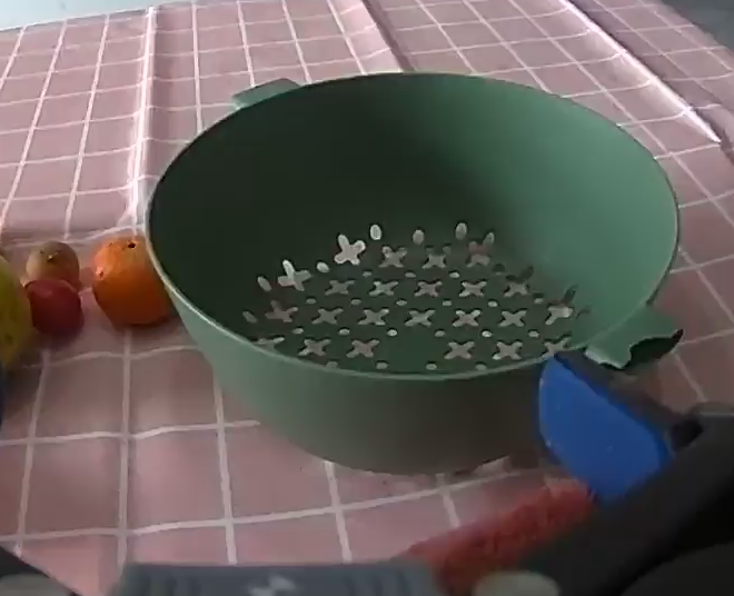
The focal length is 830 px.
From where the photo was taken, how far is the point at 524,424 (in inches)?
10.30

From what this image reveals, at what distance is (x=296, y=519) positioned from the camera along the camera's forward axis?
290 millimetres

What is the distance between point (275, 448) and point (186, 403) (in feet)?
0.146

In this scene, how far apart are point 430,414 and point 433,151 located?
0.180m

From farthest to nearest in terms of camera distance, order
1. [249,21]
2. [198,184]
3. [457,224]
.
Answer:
[249,21] > [457,224] > [198,184]

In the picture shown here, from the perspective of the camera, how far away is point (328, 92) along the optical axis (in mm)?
372

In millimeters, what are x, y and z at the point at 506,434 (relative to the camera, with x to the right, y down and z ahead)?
(45, 44, 263)

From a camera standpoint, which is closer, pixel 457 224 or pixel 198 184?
pixel 198 184

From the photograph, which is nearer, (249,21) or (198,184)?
(198,184)

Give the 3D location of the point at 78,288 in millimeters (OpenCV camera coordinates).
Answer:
(-138, -2, 385)

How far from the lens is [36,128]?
0.520 meters

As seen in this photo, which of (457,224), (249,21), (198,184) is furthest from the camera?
(249,21)

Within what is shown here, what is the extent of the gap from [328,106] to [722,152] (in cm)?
25.0

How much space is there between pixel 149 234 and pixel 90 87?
335 millimetres

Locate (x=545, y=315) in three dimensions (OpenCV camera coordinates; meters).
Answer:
(0.079, 0.009, 0.366)

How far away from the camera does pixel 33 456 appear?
0.309 metres

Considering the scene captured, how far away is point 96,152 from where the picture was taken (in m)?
0.492

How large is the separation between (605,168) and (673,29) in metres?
0.348

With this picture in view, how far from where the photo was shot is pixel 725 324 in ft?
1.171

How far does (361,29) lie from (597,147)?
0.328 m

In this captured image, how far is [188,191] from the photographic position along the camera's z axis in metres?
0.328

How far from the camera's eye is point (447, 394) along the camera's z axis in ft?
0.769

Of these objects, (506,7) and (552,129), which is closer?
(552,129)
